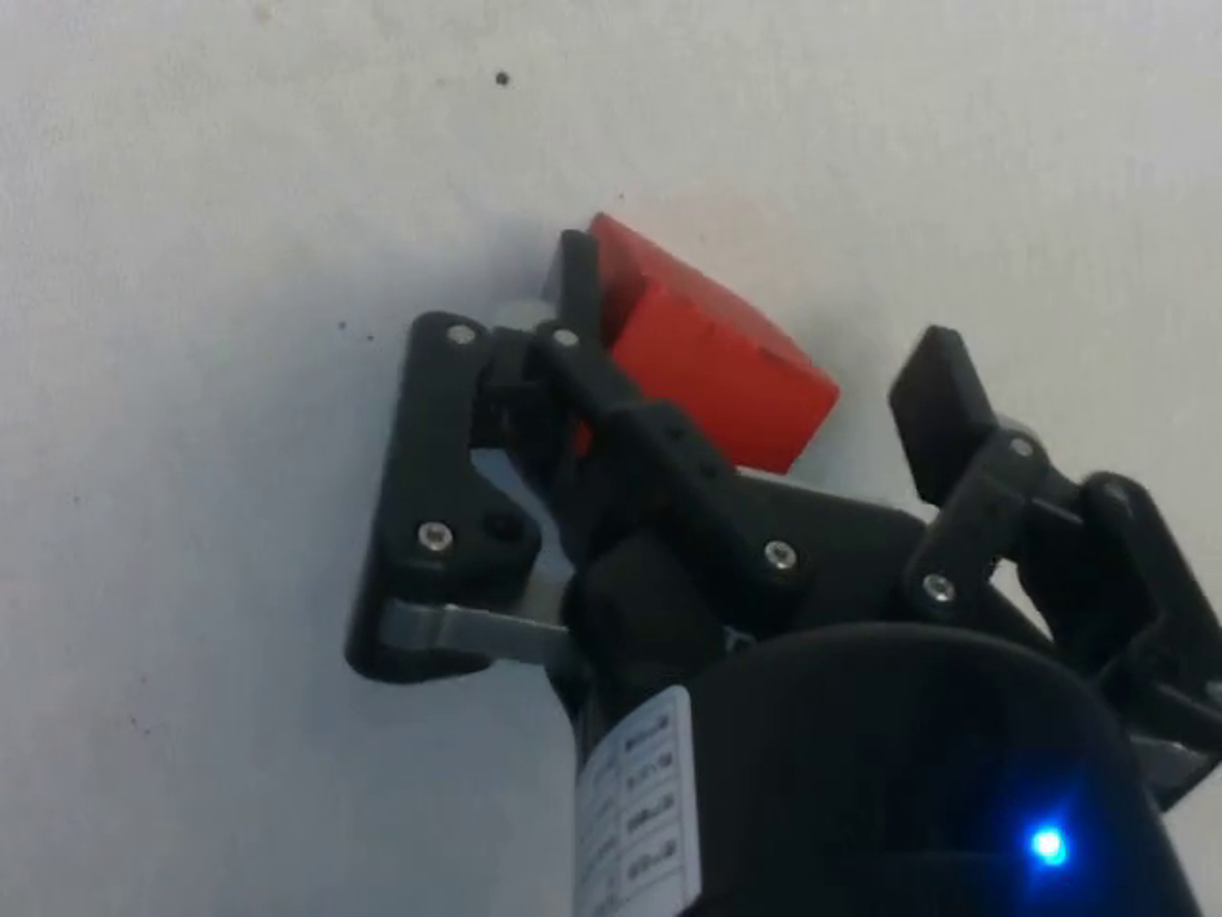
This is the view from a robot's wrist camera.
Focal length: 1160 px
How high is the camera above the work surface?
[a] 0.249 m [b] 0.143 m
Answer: a
